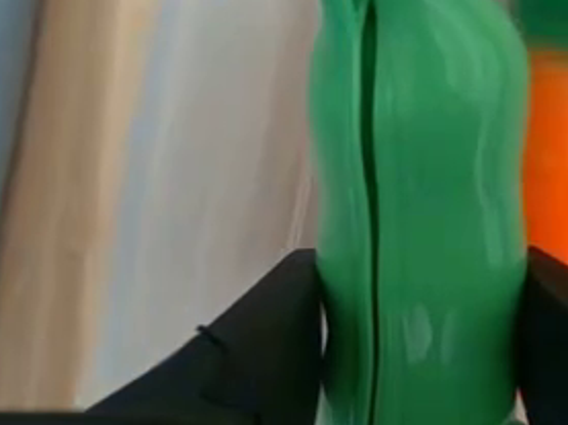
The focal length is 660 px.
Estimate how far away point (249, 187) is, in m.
0.161
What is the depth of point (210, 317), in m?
0.164
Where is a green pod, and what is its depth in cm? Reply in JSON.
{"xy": [417, 62], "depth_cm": 8.7}
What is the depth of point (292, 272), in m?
0.093
